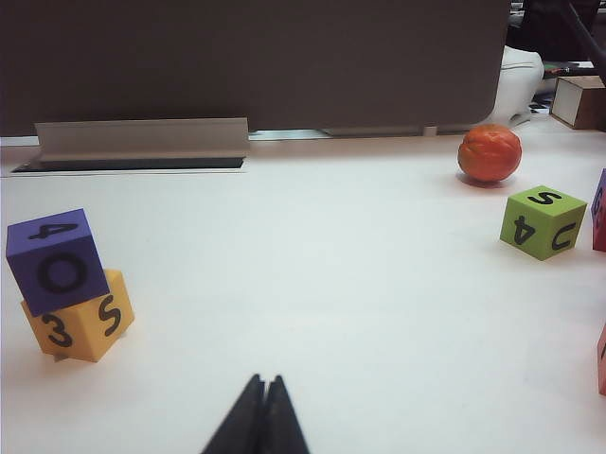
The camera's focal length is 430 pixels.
Check whether the yellow block seen at column 80, row 331 lies right of the TCP. Yes or no?
Answer: No.
What is the distance that the fingertips are from the purple block seen at column 51, row 251? Give it in cm. Answer in a sentence.
Answer: From the end effector fingertips to the purple block seen at column 51, row 251 it is 25.0 cm.
How far forward along the gripper's axis does the yellow block seen at column 80, row 331 sit relative to the gripper's fingertips? Give it in cm. Answer in a sentence.
Answer: The approach depth from the fingertips to the yellow block seen at column 80, row 331 is about 16.1 cm.
